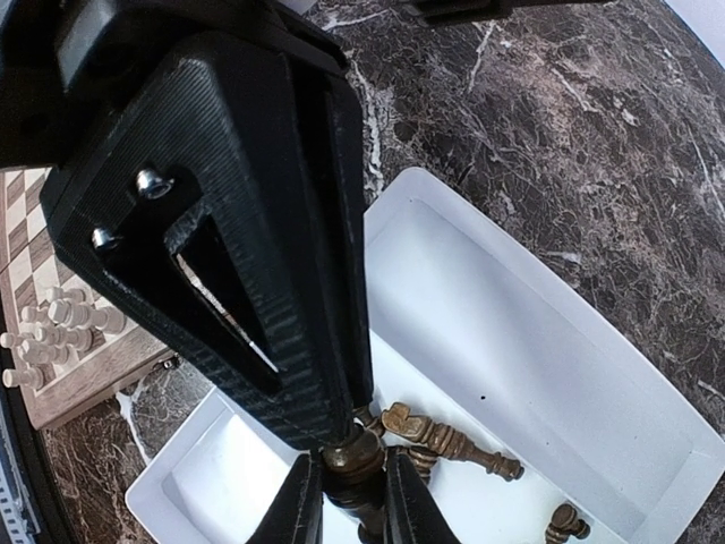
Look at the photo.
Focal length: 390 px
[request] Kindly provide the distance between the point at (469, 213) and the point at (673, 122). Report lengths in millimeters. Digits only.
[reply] 210
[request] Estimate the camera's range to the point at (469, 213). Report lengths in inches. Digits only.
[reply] 7.5
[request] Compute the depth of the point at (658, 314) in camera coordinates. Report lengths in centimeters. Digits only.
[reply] 19.3
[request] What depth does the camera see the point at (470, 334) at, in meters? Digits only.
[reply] 0.208
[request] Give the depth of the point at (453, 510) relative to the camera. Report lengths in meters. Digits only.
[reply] 0.188
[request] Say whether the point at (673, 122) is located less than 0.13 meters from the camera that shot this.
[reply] No
